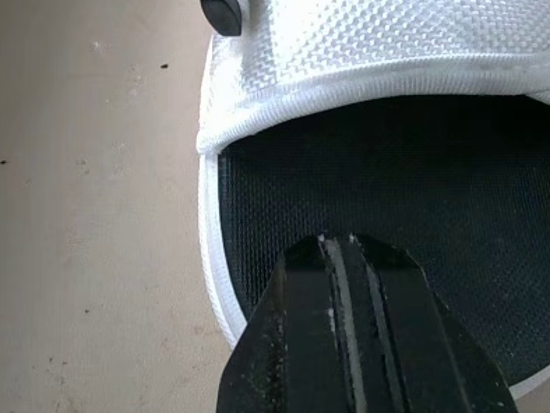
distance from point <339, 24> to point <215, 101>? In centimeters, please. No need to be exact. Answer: Roughly 3 cm
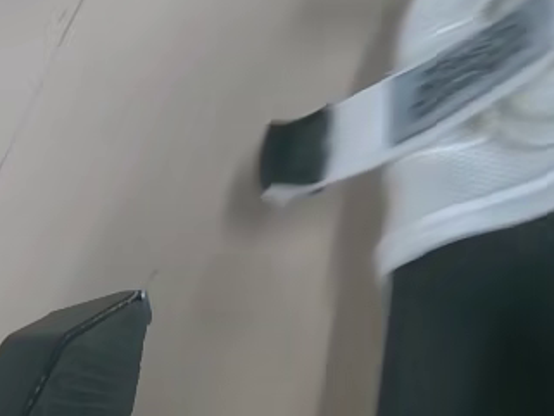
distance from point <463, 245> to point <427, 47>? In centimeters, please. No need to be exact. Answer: Roughly 5 cm
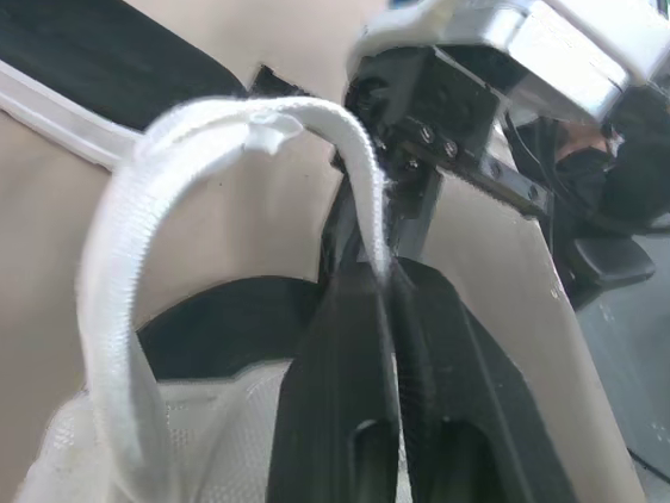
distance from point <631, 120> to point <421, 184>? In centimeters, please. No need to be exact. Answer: Roughly 6 cm
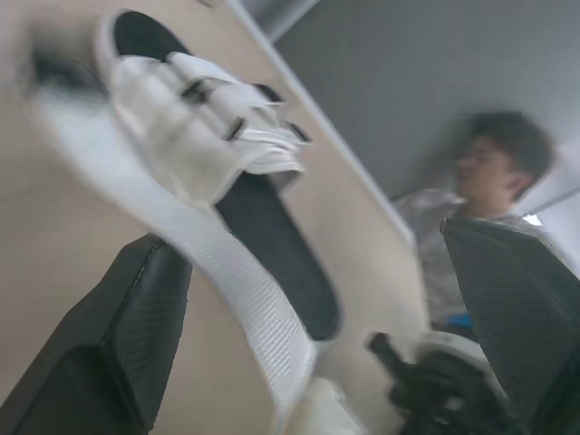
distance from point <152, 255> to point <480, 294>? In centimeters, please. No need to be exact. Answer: Roughly 7 cm
